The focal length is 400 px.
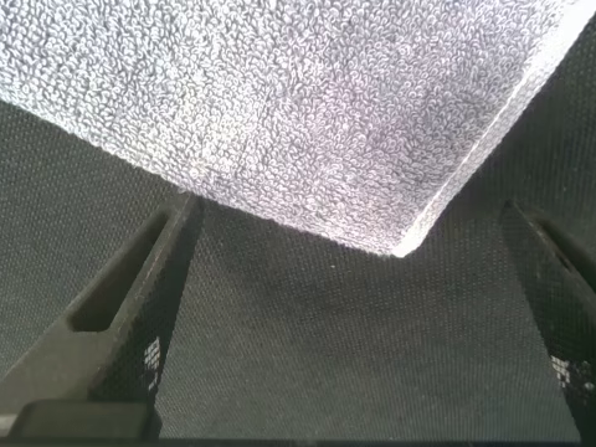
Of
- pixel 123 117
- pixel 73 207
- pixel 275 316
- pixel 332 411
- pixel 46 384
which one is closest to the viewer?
pixel 46 384

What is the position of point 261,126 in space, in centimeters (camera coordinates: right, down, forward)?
(-1.0, -2.7, 11.5)

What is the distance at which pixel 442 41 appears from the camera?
100mm

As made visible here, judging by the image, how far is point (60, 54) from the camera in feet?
0.352

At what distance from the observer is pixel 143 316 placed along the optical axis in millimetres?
86

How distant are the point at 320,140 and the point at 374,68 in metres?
0.024

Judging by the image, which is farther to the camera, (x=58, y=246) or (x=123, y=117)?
(x=58, y=246)

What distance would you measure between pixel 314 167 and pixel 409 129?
0.029 meters

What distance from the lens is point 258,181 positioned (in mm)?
124

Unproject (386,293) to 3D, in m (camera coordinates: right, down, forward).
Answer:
(0.034, 0.027, 0.152)

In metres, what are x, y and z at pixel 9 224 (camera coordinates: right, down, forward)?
(-0.101, 0.000, 0.146)

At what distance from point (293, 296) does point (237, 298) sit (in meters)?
0.022

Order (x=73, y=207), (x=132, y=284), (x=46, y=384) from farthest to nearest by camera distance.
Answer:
(x=73, y=207), (x=132, y=284), (x=46, y=384)

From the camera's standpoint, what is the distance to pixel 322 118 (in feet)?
0.369

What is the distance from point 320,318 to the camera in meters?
0.161

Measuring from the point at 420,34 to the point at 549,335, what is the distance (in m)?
0.083

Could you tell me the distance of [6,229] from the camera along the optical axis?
0.147m

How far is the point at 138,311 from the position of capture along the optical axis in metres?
0.085

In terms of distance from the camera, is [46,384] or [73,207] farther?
[73,207]

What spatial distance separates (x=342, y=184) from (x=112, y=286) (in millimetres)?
68

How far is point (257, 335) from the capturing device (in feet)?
0.552

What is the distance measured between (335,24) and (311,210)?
2.13 inches
